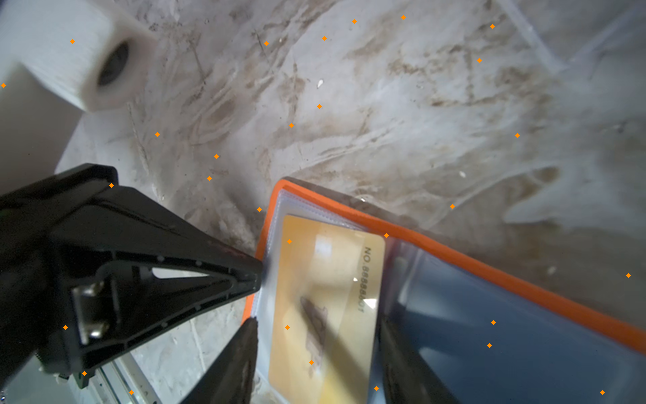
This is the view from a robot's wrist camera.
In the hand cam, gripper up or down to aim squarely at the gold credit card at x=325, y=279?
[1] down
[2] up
2
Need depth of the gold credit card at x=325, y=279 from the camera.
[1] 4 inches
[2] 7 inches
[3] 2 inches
1
